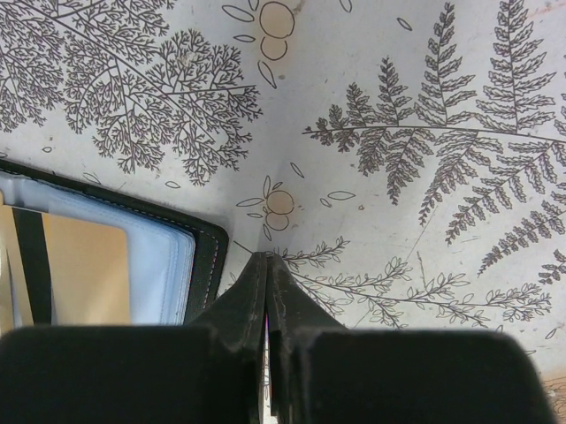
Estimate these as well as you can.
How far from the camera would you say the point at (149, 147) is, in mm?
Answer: Around 137mm
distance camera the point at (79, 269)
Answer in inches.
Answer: Around 6.0in
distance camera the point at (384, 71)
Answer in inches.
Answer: Around 4.6in
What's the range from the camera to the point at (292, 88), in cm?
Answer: Around 12.3cm
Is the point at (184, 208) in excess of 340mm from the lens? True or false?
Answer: False
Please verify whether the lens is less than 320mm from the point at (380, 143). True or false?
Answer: True
